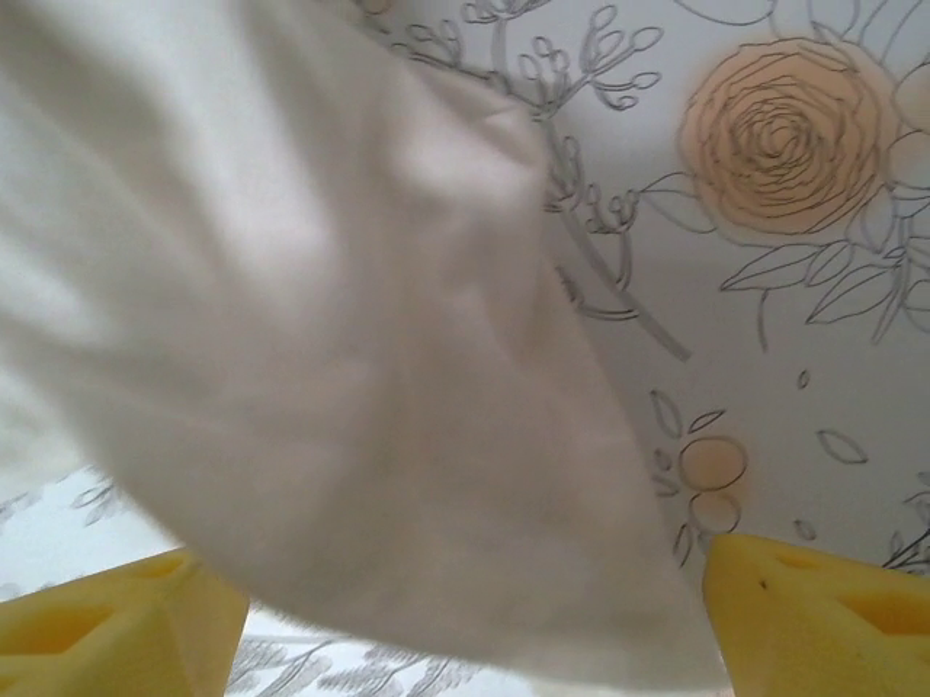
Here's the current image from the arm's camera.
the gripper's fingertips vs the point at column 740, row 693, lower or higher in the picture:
higher
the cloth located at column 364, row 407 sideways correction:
0.8 in left
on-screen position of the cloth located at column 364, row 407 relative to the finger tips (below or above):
above
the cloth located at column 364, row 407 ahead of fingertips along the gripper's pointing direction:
1.0 in
